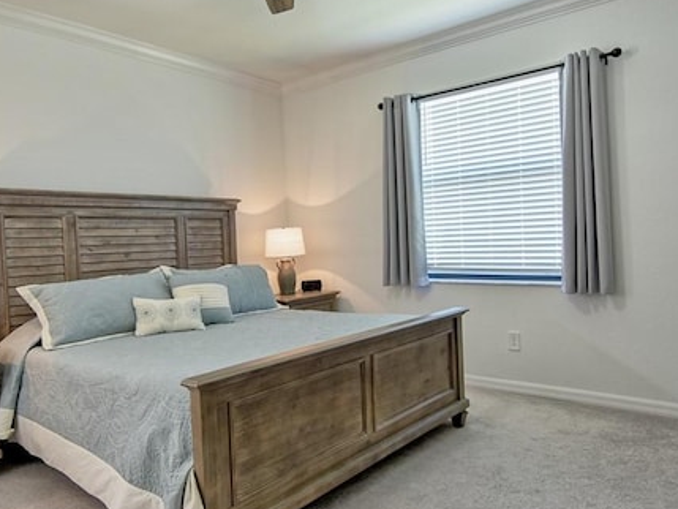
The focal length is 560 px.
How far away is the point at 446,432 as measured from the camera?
10.5 feet

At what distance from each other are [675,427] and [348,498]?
200 centimetres

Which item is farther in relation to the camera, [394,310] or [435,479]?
[394,310]

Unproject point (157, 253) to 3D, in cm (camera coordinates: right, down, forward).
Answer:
(-131, -1, 395)

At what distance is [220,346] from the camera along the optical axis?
8.61 ft

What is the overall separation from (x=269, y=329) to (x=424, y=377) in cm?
89

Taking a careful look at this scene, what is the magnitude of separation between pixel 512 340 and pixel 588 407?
641mm

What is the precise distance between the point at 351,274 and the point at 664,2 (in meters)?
2.82

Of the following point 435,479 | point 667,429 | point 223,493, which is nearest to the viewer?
point 223,493

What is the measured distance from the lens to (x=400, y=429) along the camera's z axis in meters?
2.81

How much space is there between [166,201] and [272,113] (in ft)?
5.11

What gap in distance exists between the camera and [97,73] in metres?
3.78

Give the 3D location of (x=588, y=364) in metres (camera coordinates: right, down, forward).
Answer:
(1.61, 0.71, 3.67)

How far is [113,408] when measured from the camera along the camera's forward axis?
2.15 m

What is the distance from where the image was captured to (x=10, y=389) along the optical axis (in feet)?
9.01

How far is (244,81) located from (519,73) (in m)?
2.28

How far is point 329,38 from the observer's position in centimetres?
408

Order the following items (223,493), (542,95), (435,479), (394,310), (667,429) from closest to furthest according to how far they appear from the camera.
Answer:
1. (223,493)
2. (435,479)
3. (667,429)
4. (542,95)
5. (394,310)

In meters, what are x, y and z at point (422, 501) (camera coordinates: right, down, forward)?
(0.35, 1.05, 2.37)

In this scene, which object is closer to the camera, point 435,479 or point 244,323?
point 435,479

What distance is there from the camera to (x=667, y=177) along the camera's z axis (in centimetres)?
335

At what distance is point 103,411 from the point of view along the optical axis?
86.3 inches

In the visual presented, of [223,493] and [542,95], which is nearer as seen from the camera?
[223,493]
